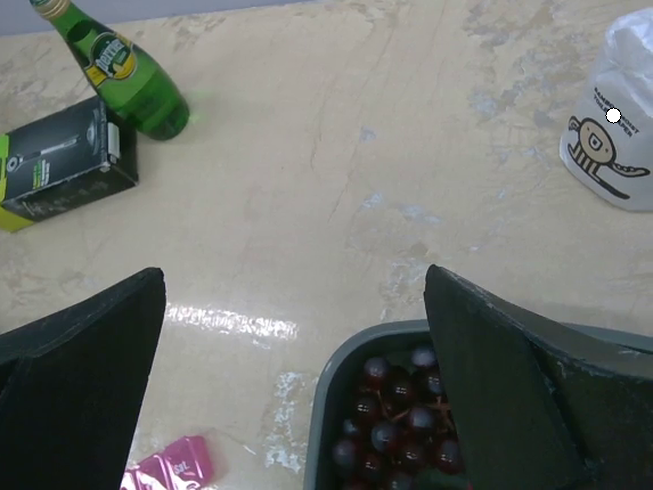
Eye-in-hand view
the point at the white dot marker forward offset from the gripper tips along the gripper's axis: 6.0 inches
